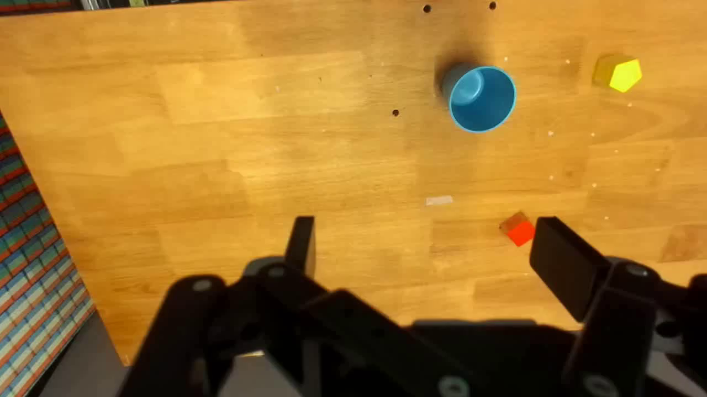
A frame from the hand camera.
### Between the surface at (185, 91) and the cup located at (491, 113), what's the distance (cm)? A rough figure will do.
The vector from the surface at (185, 91) to the cup located at (491, 113) has a length of 40 cm.

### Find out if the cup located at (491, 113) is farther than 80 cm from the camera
no

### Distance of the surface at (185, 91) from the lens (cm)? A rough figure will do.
The surface at (185, 91) lies at roughly 53 cm from the camera.

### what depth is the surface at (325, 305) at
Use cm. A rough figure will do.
The depth of the surface at (325, 305) is 9 cm.

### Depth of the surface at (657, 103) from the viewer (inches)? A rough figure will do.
The depth of the surface at (657, 103) is 22 in.

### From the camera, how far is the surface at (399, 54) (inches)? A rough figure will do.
The surface at (399, 54) has a depth from the camera of 20 in.

